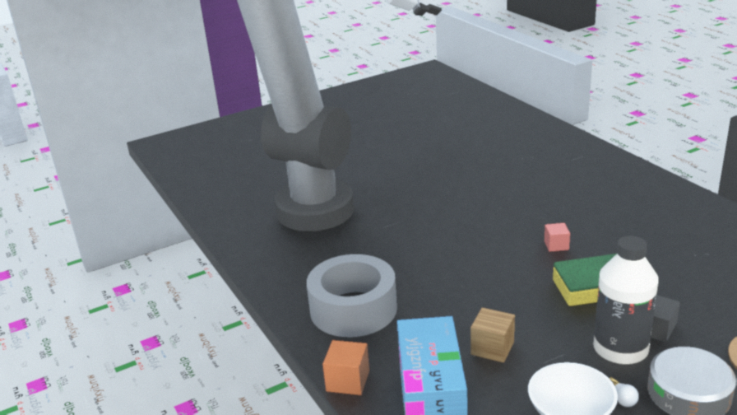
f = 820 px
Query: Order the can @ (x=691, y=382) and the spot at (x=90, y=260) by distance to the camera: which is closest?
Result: the can @ (x=691, y=382)
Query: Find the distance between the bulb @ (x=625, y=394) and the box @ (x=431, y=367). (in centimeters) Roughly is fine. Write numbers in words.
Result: twenty-one centimetres
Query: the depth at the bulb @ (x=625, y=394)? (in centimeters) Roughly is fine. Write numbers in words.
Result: eighty-six centimetres
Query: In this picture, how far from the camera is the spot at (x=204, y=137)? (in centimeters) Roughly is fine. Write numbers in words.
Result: one hundred fifty-five centimetres
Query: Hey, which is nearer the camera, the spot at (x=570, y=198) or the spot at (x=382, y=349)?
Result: the spot at (x=382, y=349)
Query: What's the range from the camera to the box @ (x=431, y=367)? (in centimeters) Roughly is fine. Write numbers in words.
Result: eighty-four centimetres
